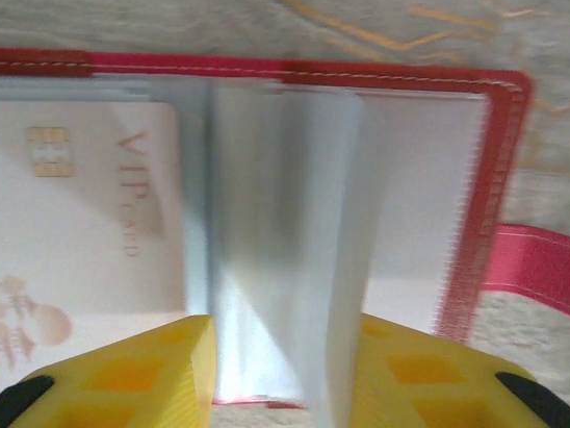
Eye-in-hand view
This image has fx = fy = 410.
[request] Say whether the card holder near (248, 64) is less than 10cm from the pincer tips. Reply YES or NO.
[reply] YES
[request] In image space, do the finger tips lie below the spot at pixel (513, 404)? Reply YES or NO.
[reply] NO
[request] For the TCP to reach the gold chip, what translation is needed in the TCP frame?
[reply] 5.1cm left; 3.8cm up; 1.6cm forward
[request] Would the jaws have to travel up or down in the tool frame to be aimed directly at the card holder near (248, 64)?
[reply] up
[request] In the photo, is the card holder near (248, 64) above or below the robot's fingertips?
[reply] above
